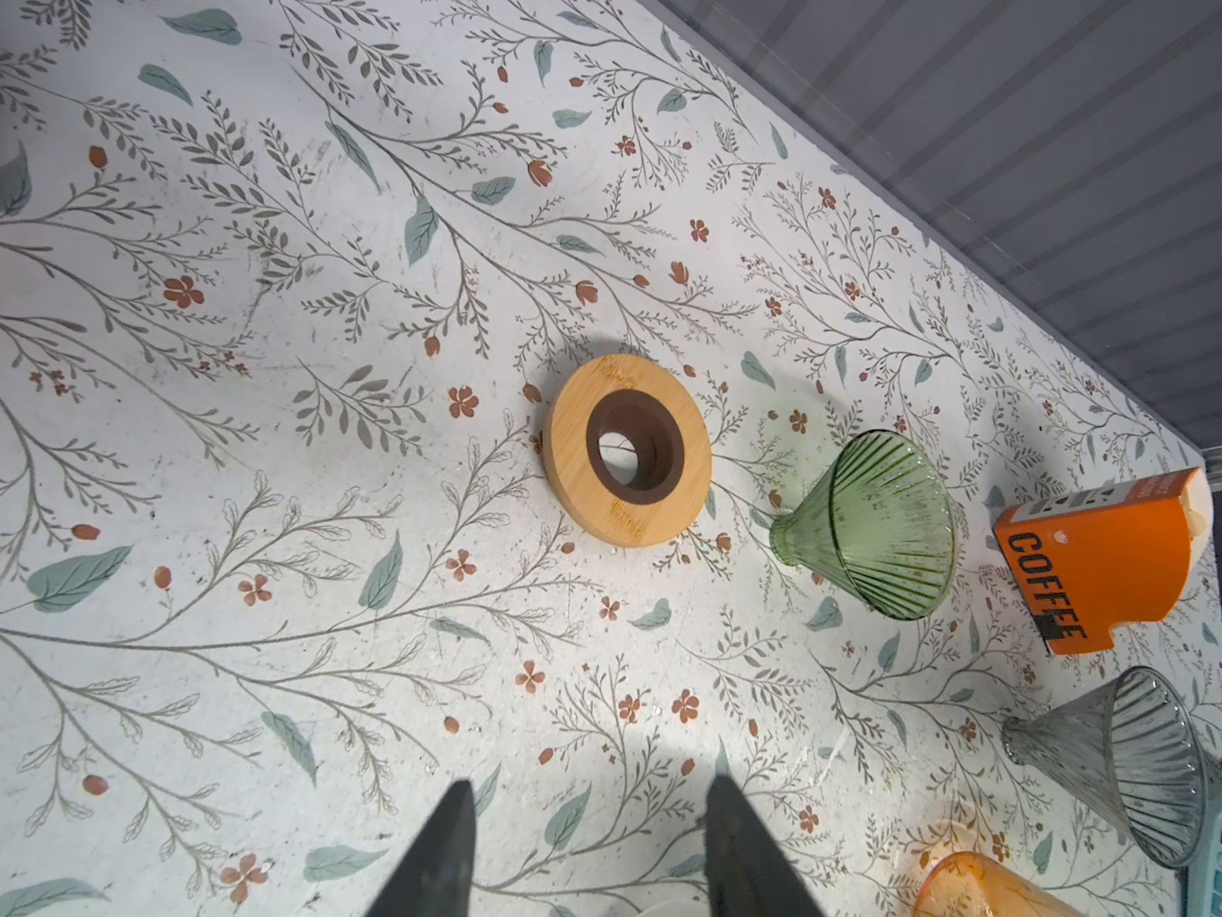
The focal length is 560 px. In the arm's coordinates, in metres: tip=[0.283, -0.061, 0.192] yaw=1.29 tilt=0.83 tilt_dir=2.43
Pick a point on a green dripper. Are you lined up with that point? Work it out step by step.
Green dripper: at (880, 524)
Going straight down, the gripper lands at: (419, 718)
Error right in the picture ≈ 0.254 m
Error up in the picture ≈ 0.094 m
Picture right, in the arm's axes = (cos(yaw), sin(yaw)) = (cos(1.29), sin(1.29)) = (0.277, 0.961)
Picture up, in the arm's axes = (-sin(yaw), cos(yaw)) = (-0.961, 0.277)
Move = error right * picture right + error up * picture up = 0.254 * (0.277, 0.961) + 0.094 * (-0.961, 0.277) = (-0.020, 0.270) m
New position = tip + move = (0.283, -0.061) + (-0.020, 0.270) = (0.263, 0.209) m
Length of the move = sqrt((-0.020)^2 + 0.270^2) = 0.271 m
Lined up (within 0.02 m)? 0.271 >= 0.02, so no
